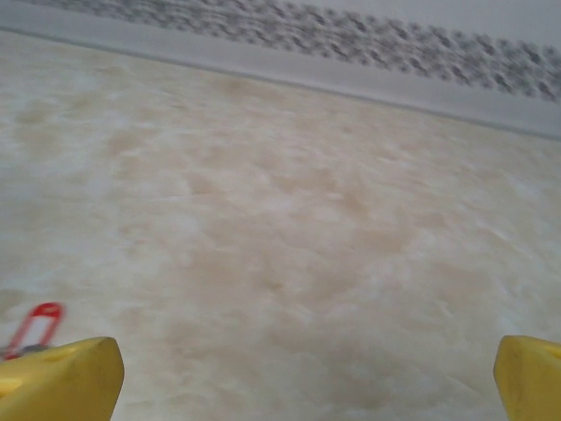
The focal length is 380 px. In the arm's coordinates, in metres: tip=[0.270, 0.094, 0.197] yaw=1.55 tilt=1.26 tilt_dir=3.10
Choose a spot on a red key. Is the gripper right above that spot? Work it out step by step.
Red key: at (34, 324)
Going straight down, the gripper lands: below the picture
Offset right in the picture ≈ -0.196 m
Offset up in the picture ≈ 0.103 m
Picture right, in the arm's axes = (cos(yaw), sin(yaw)) = (cos(1.55), sin(1.55)) = (0.021, 1.000)
Picture up, in the arm's axes = (-sin(yaw), cos(yaw)) = (-1.000, 0.021)
Move = offset right × picture right + offset up × picture up = -0.196 × (0.021, 1.000) + 0.103 × (-1.000, 0.021) = (-0.107, -0.194) m
Goal = tip + move = (0.270, 0.094) + (-0.107, -0.194) = (0.163, -0.100) m
Length of the move = √((-0.107)² + (-0.194)²) = 0.222 m
Lined up (within 0.02 m)? 0.222 ≥ 0.02, so no
